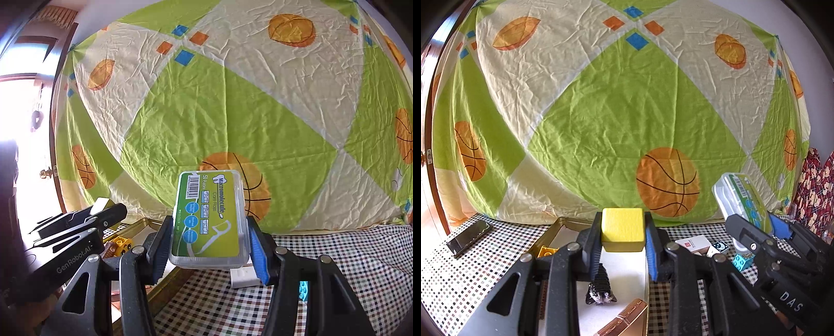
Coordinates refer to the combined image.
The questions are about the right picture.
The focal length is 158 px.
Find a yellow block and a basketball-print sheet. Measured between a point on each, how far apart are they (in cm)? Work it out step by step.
Yellow block: pixel (623, 229), depth ≈ 9.6 cm
Basketball-print sheet: pixel (615, 116), depth ≈ 27.5 cm
Gap in the image plane ≈ 14.4 cm
Depth gap = 27.5 - 9.6 = 17.9 cm
Distance = sqrt(gap in the image plane^2 + depth gap^2) = sqrt(14.4^2 + 17.9^2) = 23.0 cm
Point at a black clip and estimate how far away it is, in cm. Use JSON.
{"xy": [601, 289], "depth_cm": 16.0}
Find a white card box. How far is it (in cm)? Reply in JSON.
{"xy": [693, 244], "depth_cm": 28.3}
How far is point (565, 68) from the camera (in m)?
0.240
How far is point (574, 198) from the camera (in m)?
0.345
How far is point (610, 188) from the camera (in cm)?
31.7
